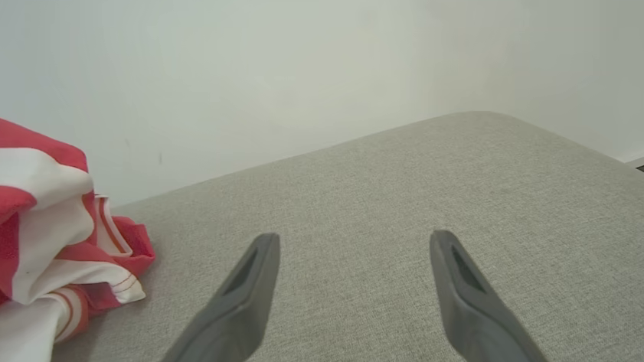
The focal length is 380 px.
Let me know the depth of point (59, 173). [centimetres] Roughly 23.7 cm
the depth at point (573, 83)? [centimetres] Roughly 68.4 cm
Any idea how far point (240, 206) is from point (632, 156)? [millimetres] Roughly 863 mm
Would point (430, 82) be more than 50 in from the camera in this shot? No
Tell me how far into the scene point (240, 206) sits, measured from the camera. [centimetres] Roughly 37.3 cm
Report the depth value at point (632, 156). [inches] Roughly 30.0 in
